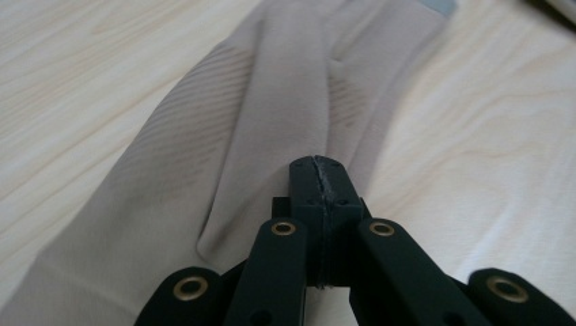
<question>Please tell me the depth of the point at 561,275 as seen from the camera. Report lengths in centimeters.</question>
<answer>10.8 centimeters.</answer>
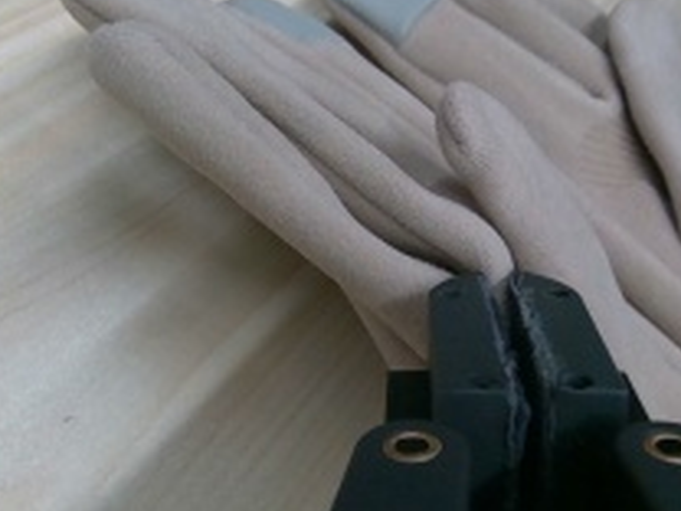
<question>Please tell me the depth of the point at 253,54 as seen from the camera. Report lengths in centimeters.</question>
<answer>15.1 centimeters.</answer>
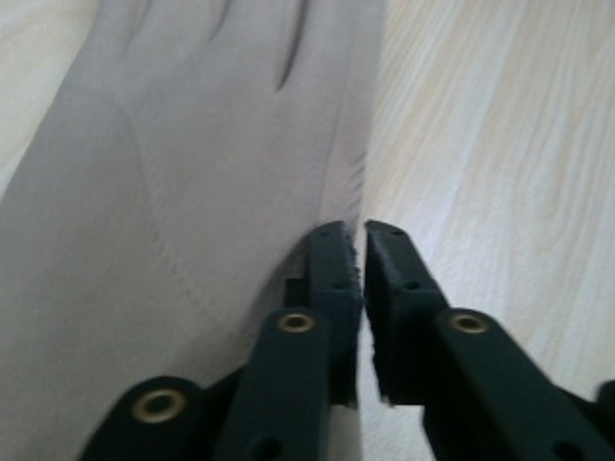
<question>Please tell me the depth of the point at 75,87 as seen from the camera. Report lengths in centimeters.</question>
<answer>12.3 centimeters.</answer>
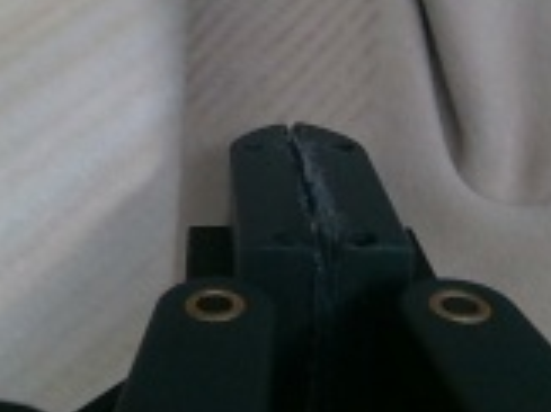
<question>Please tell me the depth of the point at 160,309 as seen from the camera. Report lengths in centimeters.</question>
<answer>7.2 centimeters.</answer>
